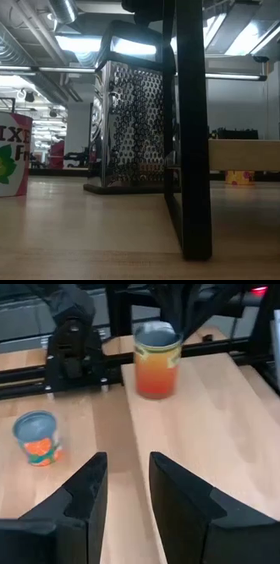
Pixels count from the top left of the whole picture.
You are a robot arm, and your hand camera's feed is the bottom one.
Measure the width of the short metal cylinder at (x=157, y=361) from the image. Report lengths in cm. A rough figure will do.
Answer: 6
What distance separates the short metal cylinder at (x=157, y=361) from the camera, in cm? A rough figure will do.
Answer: 38
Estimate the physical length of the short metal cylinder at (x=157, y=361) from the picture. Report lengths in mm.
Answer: 113
